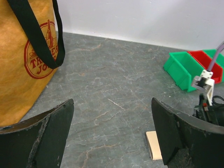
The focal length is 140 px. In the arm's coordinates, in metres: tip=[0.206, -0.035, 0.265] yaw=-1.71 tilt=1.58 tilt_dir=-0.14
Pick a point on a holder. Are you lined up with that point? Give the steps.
Holder: at (154, 145)
Going straight down, the gripper lands at: (88, 158)
Offset right in the picture ≈ 0.178 m
Offset up in the picture ≈ 0.040 m
Picture right, in the arm's axes = (cos(yaw), sin(yaw)) = (cos(-1.71), sin(-1.71)) = (-0.139, -0.990)
Picture up, in the arm's axes = (-sin(yaw), cos(yaw)) = (0.990, -0.139)
Move = offset right * picture right + offset up * picture up = 0.178 * (-0.139, -0.990) + 0.040 * (0.990, -0.139) = (0.015, -0.182) m
Goal = tip + move = (0.206, -0.035) + (0.015, -0.182) = (0.221, -0.217) m
Length of the move = sqrt(0.015^2 + (-0.182)^2) = 0.183 m
Lined up (within 0.02 m)? 0.183 >= 0.02, so no
